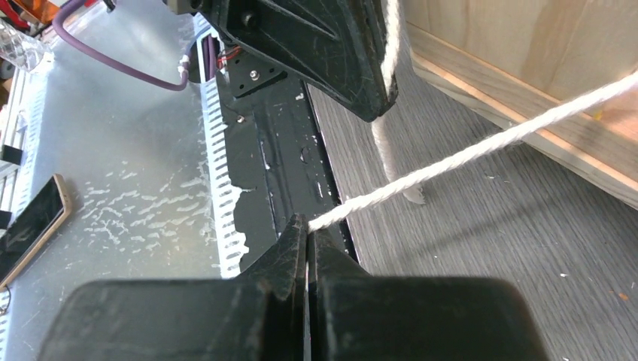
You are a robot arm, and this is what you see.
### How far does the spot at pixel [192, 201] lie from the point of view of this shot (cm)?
It's roughly 35.4 cm from the lens.

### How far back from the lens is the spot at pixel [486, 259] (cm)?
That's 22.7 cm.

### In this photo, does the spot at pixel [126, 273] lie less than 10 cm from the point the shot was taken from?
No

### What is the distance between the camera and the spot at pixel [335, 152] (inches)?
The depth is 12.0 in.

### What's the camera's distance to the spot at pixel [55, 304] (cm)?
That's 39.2 cm.

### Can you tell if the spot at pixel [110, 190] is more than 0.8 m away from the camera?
No

